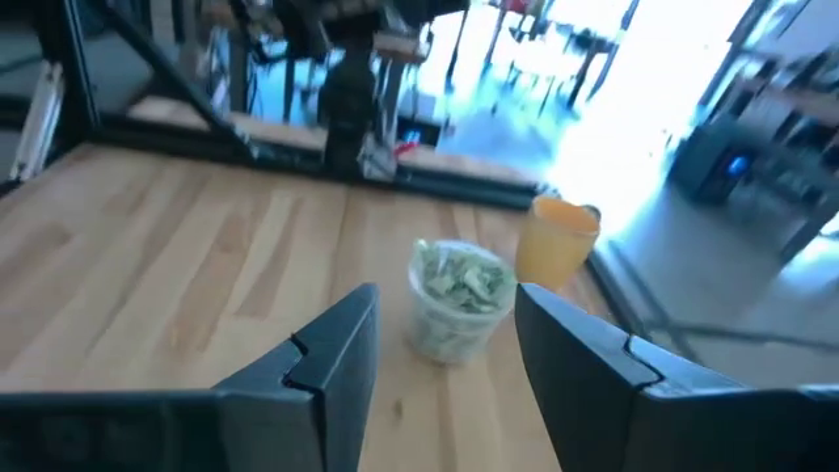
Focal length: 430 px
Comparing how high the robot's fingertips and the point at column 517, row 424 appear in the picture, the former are higher.
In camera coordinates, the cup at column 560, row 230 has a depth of 47 cm.
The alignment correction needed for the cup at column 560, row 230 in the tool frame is 15 cm to the right and 11 cm down.
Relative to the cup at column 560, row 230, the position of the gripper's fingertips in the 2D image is lower.
